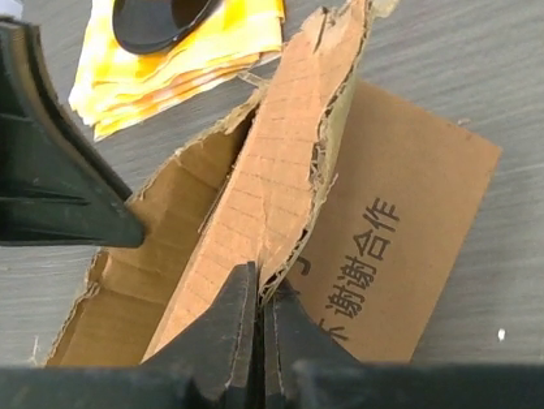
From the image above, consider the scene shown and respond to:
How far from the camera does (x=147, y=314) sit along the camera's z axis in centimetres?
27.3

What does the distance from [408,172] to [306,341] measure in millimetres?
116

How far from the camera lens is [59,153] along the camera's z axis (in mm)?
241

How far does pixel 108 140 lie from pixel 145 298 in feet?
0.934

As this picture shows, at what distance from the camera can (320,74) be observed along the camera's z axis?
5.63 inches

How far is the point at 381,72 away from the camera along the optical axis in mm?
358

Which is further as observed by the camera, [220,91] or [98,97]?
[98,97]

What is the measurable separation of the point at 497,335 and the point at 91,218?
22.1 cm

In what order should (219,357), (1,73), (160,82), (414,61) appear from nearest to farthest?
(219,357)
(1,73)
(414,61)
(160,82)

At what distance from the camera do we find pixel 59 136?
244 millimetres

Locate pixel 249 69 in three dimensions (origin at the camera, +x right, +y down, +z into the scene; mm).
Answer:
(-19, -112, 431)

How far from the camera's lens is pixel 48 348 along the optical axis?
18.65 inches

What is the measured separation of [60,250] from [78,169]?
0.964ft

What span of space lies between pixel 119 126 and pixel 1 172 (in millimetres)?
279

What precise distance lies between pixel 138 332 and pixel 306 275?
0.132m

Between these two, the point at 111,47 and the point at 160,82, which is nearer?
the point at 160,82

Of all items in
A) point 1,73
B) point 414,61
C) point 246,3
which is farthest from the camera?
point 246,3

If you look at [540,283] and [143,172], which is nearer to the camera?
[540,283]

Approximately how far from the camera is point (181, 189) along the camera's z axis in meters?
0.269

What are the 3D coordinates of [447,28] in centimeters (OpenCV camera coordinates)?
(11.5, -11.6, 34.1)

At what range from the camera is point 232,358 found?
0.084m

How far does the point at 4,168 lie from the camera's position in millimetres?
237

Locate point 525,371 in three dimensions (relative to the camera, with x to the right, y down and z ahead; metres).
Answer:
(0.017, 0.011, 0.034)
